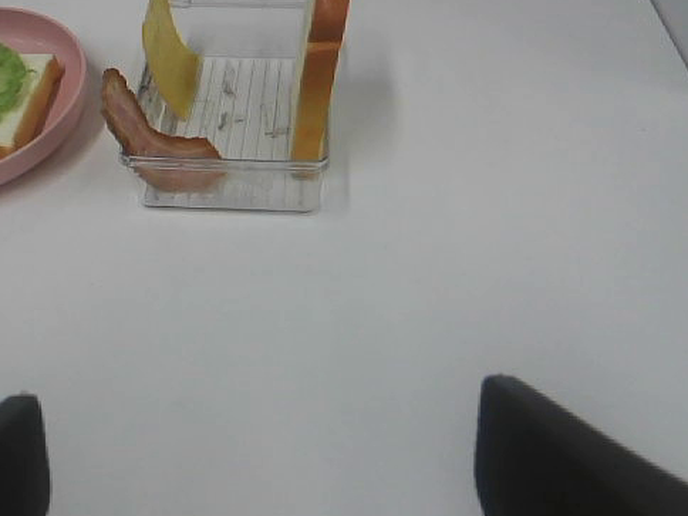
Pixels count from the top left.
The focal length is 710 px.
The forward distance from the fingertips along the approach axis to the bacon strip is 0.345 metres.
